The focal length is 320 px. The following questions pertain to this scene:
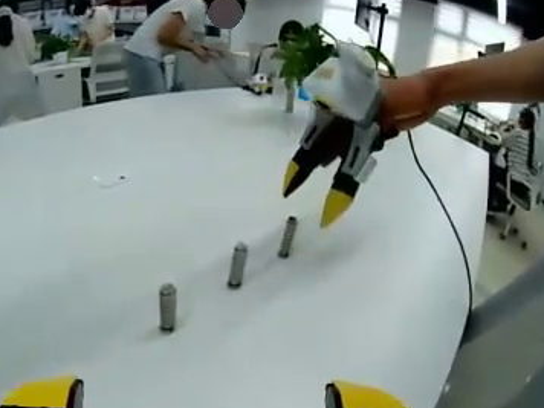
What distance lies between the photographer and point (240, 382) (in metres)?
0.250

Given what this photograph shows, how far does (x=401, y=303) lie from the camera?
14.95 inches

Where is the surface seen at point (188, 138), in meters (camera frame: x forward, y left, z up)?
(0.753, 0.197, 0.162)

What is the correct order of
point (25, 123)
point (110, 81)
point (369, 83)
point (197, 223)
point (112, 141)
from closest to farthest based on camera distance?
point (369, 83) → point (197, 223) → point (112, 141) → point (25, 123) → point (110, 81)

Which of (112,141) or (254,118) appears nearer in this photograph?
(112,141)

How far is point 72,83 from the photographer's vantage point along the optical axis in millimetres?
2327

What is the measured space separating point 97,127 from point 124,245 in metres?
0.544

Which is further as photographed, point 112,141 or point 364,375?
point 112,141

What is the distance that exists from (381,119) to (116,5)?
6.081 m

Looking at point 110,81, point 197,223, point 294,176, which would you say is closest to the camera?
point 294,176

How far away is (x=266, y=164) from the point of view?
686 mm

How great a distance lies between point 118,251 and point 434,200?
677mm

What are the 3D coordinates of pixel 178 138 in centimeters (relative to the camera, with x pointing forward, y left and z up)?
(75.1, 22.3, 16.3)

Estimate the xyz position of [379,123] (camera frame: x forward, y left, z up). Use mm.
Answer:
(345, -124, 92)

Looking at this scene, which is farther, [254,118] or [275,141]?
[254,118]

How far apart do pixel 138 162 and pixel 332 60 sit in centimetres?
43.6

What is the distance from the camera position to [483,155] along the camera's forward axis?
1476 millimetres

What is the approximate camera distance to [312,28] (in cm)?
86.9

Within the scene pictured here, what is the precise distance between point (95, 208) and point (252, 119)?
650 mm

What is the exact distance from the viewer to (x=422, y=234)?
1.799ft

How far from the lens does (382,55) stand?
0.809 m

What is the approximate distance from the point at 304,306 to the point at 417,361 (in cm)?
14.8

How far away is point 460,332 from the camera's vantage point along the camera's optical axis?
350mm
